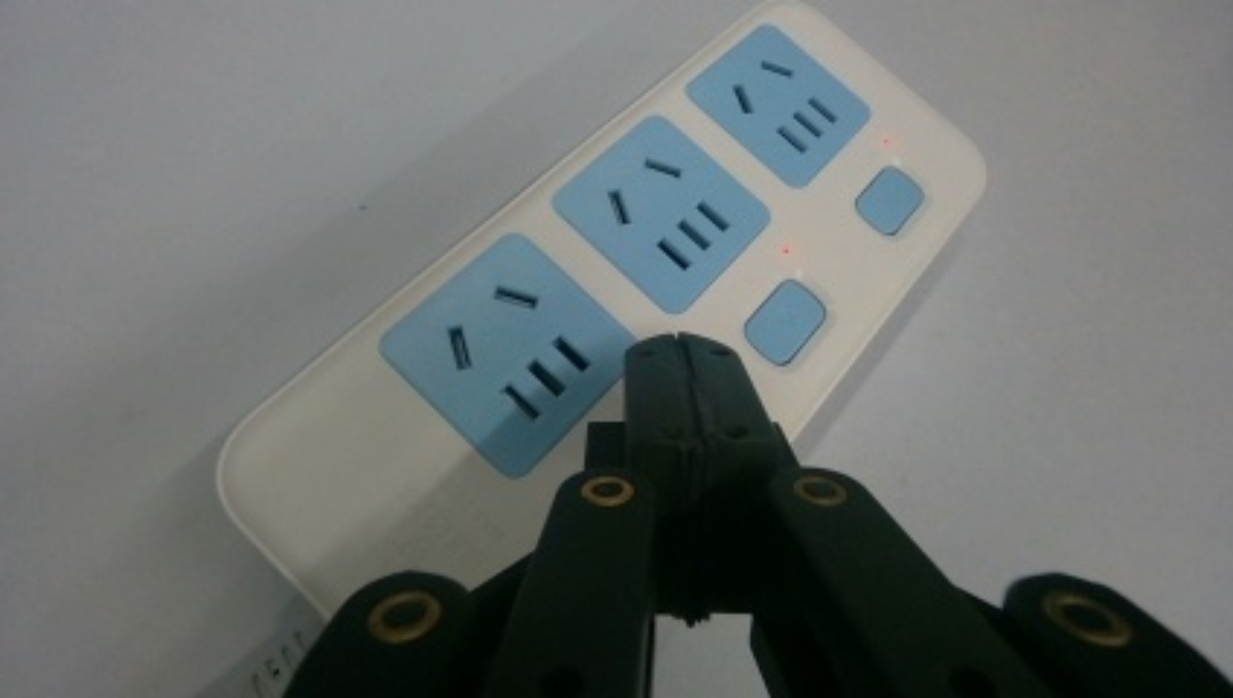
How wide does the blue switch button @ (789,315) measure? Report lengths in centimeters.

1.1 cm.

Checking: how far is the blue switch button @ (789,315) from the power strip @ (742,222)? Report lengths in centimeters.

2.2 cm.

